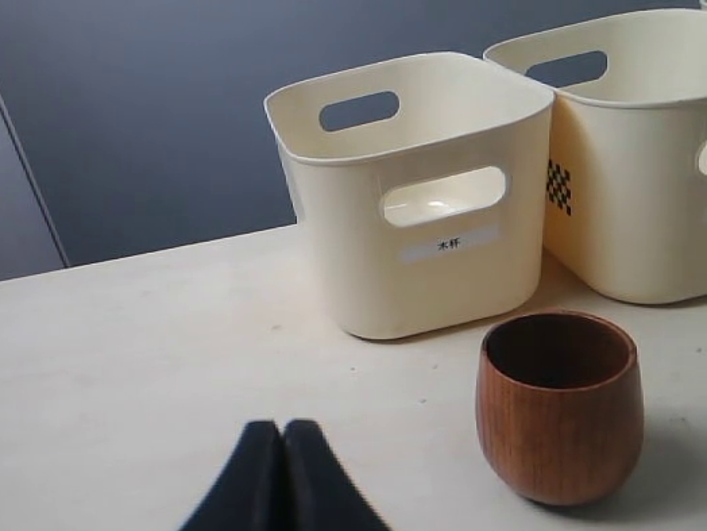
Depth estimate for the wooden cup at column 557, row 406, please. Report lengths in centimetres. The camera is 30.4 centimetres from the wooden cup at column 557, row 406.
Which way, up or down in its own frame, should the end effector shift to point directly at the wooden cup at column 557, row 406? For pointing at the wooden cup at column 557, row 406, the required vertical shift in gripper coordinates is down.
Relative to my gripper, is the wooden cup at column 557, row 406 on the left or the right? Hmm, right.
